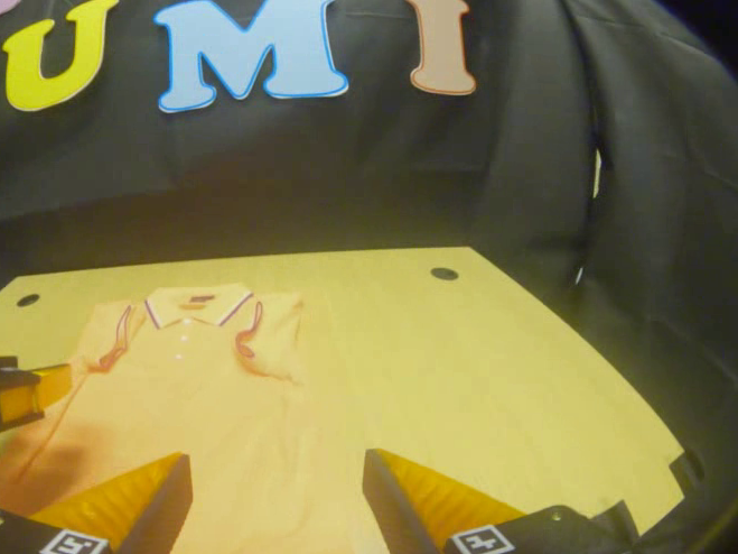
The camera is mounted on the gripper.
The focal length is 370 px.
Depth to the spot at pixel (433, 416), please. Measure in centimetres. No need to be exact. 35
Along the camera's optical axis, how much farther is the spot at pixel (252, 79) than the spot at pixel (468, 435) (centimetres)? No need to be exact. 21
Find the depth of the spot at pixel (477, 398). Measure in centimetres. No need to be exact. 38
